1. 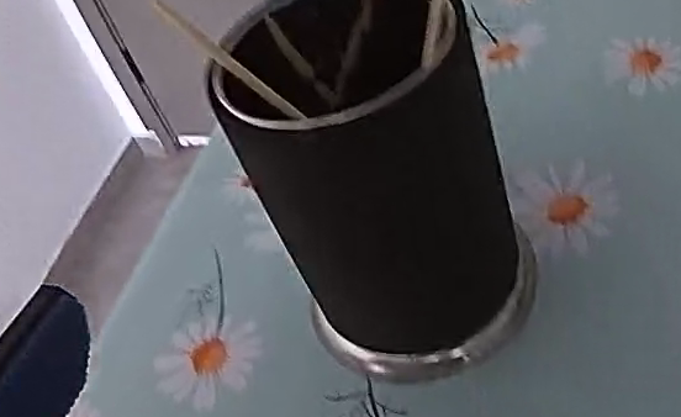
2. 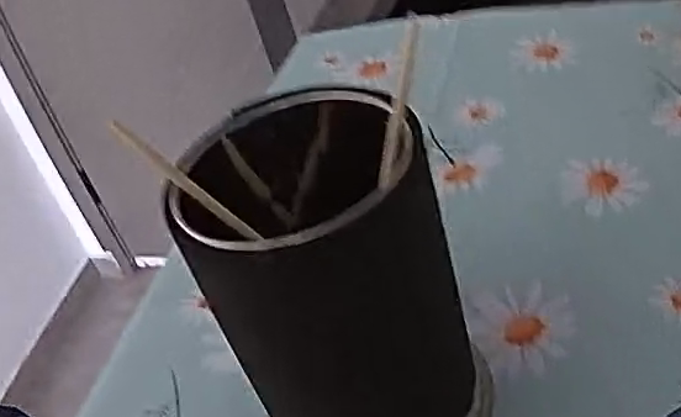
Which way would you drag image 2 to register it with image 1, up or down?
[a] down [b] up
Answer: [b]
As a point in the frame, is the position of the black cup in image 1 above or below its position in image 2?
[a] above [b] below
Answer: [a]
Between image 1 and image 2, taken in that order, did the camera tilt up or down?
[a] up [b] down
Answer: [a]
